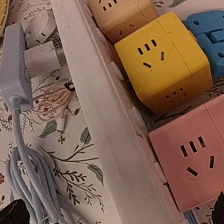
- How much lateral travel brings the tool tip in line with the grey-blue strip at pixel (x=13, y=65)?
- 11.7 cm to the left.
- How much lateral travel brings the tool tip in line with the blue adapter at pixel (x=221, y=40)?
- 8.9 cm to the right.
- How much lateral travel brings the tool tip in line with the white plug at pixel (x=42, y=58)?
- 9.4 cm to the left.
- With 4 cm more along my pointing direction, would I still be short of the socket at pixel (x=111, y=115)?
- Yes.
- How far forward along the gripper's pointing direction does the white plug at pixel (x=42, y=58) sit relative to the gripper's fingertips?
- 19.4 cm.
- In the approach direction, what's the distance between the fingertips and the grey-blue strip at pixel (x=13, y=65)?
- 16.1 cm.
